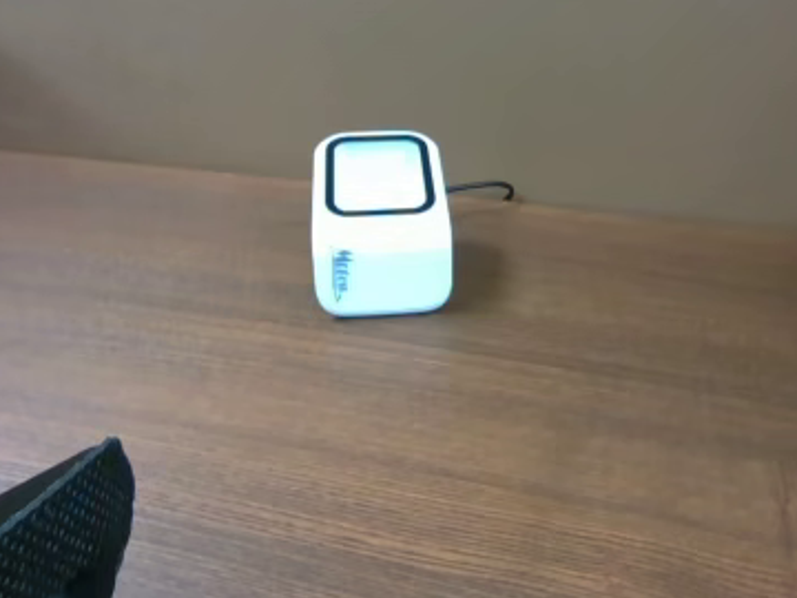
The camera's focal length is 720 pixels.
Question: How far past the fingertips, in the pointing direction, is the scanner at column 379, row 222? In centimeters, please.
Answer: Still 35.0 centimetres.

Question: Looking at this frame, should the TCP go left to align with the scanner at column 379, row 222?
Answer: yes

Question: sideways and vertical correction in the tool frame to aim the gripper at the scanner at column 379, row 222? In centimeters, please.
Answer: You'd move 6.6 centimetres left and 12.4 centimetres down.

